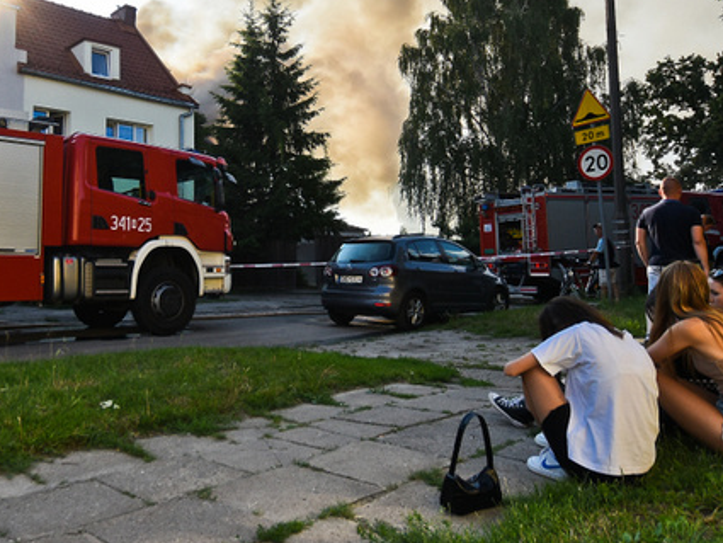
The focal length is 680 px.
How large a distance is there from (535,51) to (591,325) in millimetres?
25149

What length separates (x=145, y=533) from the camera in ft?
9.27

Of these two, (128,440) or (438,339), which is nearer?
(128,440)

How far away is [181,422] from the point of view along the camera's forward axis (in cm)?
458

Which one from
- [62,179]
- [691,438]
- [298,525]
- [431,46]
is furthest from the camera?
[431,46]

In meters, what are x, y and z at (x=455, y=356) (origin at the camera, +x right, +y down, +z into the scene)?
(1.07, 1.01, 8.80)

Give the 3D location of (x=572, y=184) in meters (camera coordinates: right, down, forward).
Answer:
(5.59, -2.47, 19.79)

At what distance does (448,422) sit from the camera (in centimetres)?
508

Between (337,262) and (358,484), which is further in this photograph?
(337,262)

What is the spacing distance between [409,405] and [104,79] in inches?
801

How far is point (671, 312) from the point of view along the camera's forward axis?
174 inches

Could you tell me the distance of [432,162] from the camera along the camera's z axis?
89.9 feet

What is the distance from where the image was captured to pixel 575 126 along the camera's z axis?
11572 mm

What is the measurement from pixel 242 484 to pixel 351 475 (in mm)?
596

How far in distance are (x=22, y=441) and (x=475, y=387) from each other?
4125 mm

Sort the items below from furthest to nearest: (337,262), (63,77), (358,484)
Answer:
1. (63,77)
2. (337,262)
3. (358,484)

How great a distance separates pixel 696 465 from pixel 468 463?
1.09 metres

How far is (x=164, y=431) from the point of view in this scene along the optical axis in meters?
4.43

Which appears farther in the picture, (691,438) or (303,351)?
(303,351)

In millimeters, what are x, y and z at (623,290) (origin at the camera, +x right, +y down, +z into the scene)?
(5453, 319, 15926)

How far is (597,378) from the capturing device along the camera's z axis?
353 cm

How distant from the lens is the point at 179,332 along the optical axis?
10.9 meters

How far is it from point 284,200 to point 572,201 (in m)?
9.37
